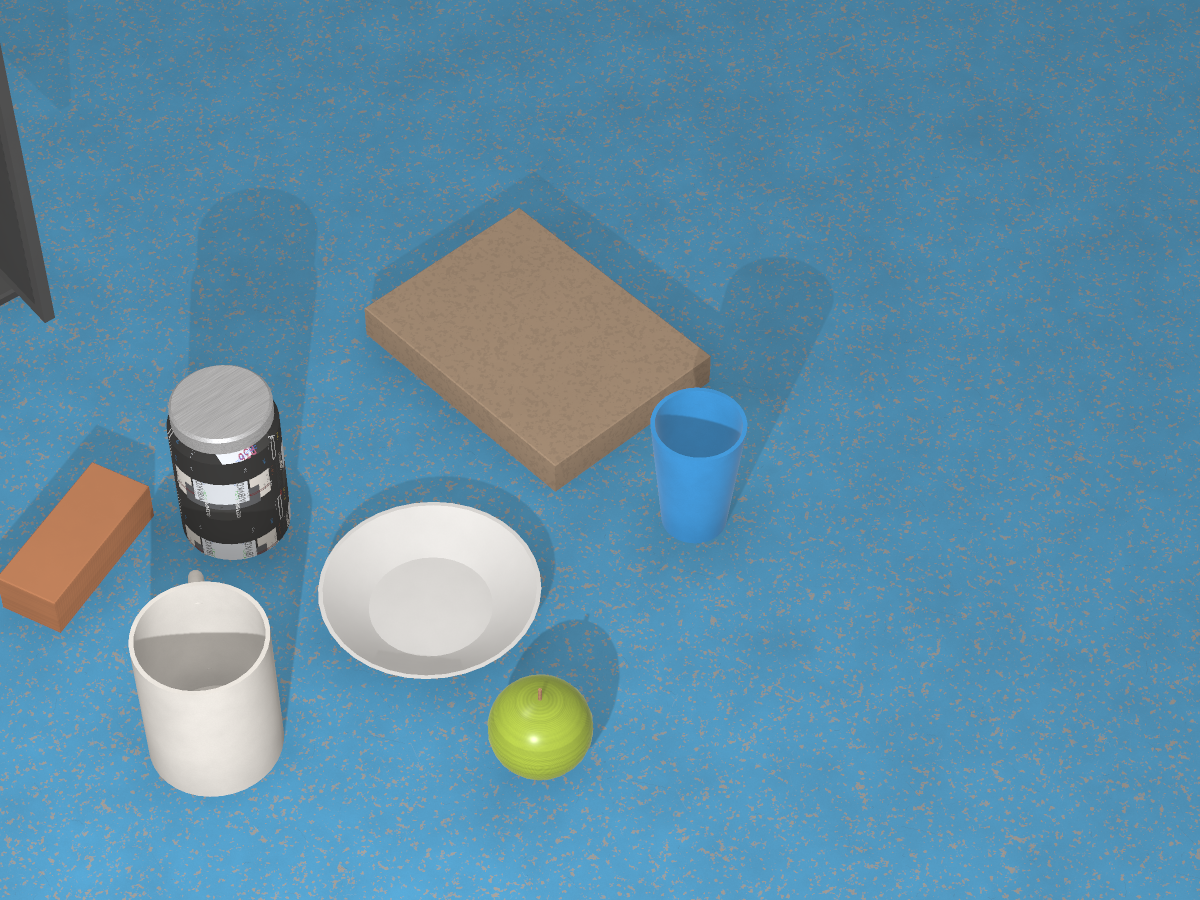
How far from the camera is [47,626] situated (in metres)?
1.950

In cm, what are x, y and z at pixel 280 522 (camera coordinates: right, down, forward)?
(-21.8, 5.0, 198.2)

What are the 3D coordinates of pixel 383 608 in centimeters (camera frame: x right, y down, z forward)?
(-14.6, 10.7, 195.8)

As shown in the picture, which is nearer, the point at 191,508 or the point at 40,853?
the point at 40,853

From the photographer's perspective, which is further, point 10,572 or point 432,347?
point 432,347

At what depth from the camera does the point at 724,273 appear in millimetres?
2168

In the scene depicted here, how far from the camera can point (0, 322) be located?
6.991 ft

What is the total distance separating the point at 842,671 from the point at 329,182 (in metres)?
0.590

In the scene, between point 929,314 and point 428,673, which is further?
point 929,314

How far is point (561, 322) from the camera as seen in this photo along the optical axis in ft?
6.873

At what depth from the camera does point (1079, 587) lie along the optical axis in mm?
1979

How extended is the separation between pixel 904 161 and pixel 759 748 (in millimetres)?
564

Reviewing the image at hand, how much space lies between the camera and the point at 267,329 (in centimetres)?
212.8

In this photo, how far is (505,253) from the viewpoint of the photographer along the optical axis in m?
2.139

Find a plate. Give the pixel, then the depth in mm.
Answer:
(429, 590), 1968 mm

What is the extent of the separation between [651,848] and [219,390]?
41.5cm

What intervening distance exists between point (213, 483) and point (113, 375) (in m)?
0.216

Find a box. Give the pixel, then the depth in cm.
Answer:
(75, 547), 195.2 cm

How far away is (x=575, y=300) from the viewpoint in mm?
2109
